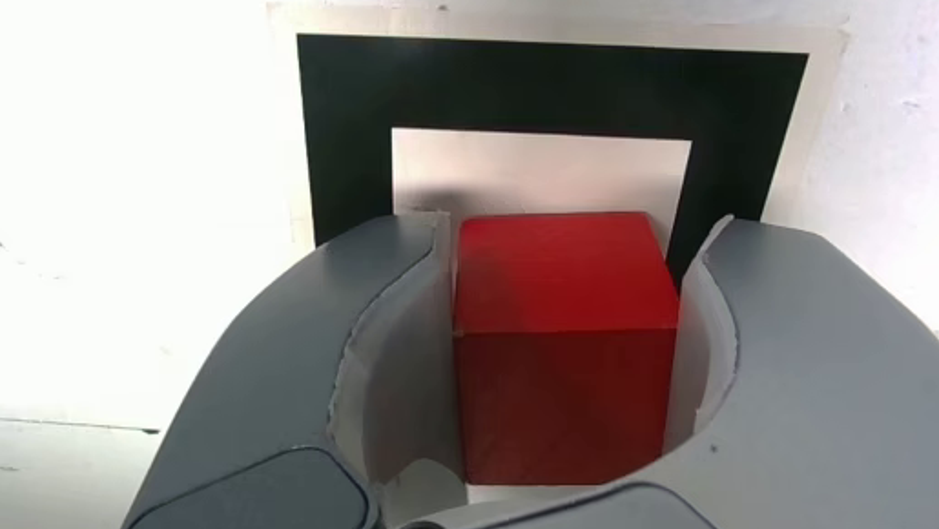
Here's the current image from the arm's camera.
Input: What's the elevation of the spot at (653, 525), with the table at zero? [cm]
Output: 9.9 cm
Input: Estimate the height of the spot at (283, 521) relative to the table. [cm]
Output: 9.5 cm
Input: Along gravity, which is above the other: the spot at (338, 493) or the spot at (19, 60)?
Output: The spot at (338, 493)
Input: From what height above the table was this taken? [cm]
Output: 13.9 cm
